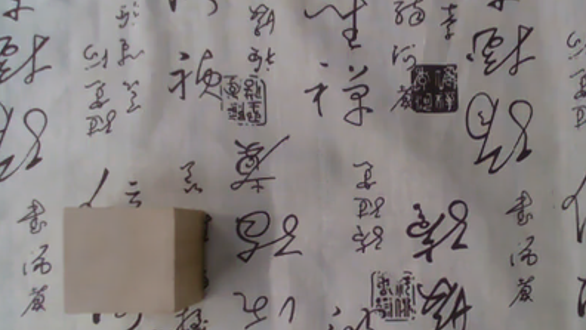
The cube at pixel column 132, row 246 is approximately 7.5 centimeters in width.
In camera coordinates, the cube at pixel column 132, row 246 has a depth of 36.1 centimeters.
